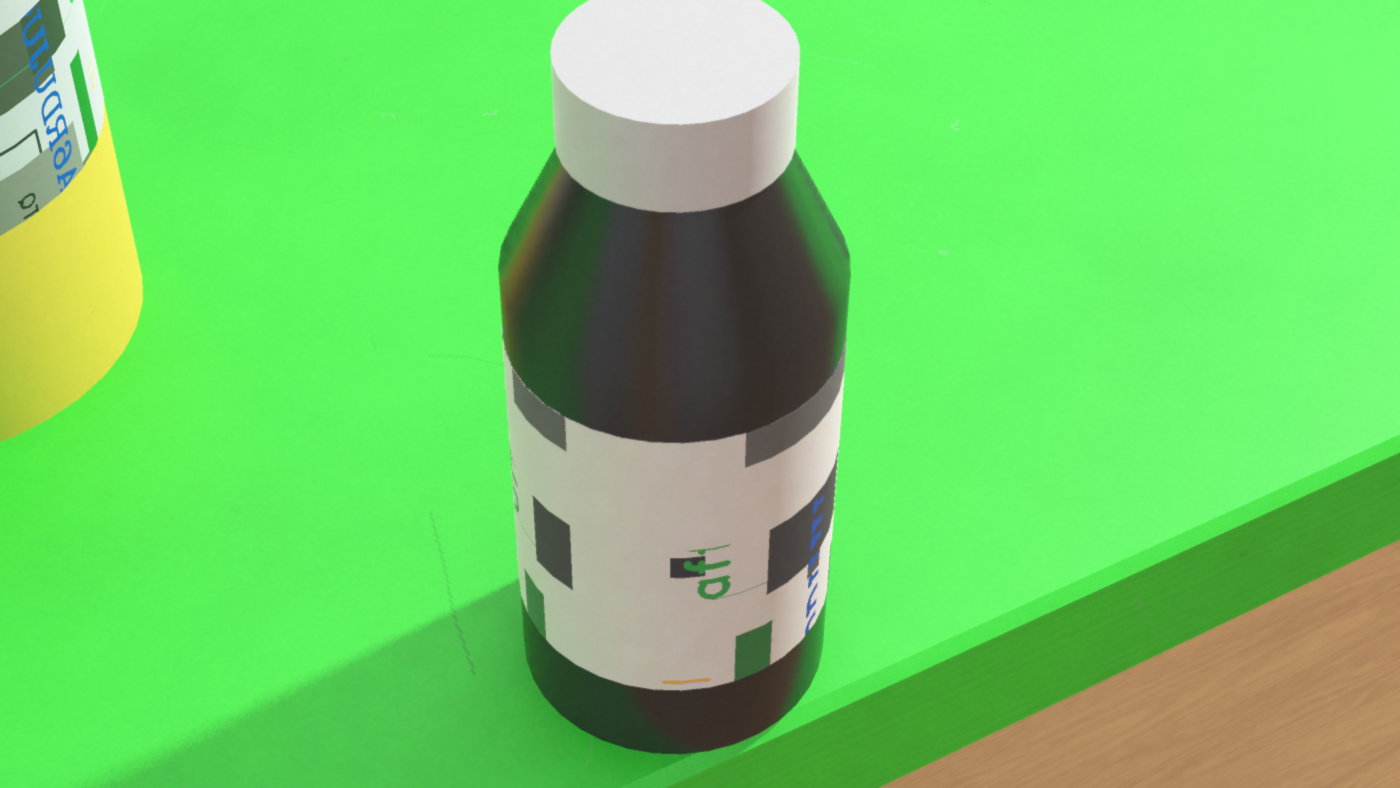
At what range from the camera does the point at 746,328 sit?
10.63 inches

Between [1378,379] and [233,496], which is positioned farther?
[1378,379]

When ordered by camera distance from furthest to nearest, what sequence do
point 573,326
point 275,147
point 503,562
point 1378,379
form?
1. point 275,147
2. point 1378,379
3. point 503,562
4. point 573,326

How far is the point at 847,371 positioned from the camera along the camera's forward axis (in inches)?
15.05

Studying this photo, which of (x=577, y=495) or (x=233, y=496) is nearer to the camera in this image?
(x=577, y=495)

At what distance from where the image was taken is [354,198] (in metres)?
0.416

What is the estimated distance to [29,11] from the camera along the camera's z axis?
13.04 inches

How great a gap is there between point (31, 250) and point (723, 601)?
0.132m

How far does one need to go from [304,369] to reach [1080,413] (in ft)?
0.440

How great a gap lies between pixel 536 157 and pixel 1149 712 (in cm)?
116.4

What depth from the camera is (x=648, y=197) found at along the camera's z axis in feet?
0.857

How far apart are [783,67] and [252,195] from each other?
0.594 feet

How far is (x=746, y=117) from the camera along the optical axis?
256 millimetres

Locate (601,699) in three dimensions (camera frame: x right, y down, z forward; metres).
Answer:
(-0.014, 0.044, 0.317)

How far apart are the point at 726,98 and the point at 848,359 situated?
0.435ft

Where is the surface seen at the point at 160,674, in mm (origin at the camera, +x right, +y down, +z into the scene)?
(-82, 42, 332)

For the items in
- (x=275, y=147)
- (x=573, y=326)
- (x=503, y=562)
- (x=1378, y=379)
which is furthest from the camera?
(x=275, y=147)

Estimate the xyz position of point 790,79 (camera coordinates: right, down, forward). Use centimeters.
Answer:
(1.1, -3.7, 26.0)

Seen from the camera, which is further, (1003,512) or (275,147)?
(275,147)

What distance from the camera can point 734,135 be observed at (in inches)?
10.10

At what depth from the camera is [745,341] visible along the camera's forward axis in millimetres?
270

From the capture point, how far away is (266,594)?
34.4cm

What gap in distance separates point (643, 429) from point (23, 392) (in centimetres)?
13.7
